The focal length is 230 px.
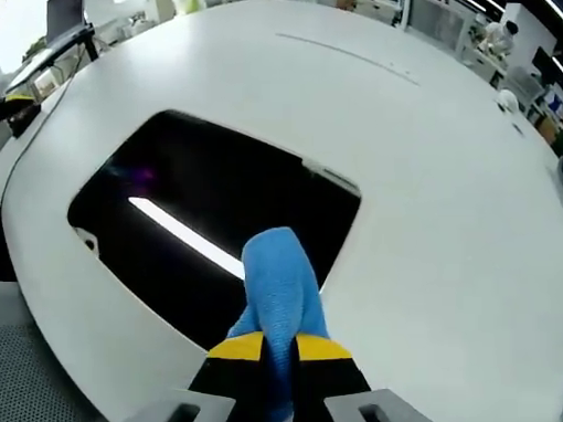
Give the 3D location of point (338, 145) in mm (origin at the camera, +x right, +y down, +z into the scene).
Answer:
(53, -62, 208)

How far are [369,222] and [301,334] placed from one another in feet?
0.335

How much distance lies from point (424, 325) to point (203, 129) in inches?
9.77

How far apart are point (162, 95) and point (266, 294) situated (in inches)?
10.67

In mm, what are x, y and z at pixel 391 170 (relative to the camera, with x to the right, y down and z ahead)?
(103, -39, 200)

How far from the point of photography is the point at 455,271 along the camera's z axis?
0.155 metres

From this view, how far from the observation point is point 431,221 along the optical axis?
0.176 meters

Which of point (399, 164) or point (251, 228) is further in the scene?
point (399, 164)

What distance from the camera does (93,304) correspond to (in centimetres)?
11.9

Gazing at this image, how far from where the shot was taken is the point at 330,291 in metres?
0.141

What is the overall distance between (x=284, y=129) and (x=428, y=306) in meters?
0.196

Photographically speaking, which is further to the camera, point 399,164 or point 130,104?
point 130,104

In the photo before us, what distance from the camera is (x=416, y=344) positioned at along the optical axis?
12.5 centimetres

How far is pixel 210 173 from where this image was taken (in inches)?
6.94

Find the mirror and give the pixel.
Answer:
(210,220)

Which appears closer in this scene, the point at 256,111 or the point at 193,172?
the point at 193,172

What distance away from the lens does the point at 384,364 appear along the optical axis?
11.8cm

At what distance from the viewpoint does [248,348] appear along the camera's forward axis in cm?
8.3
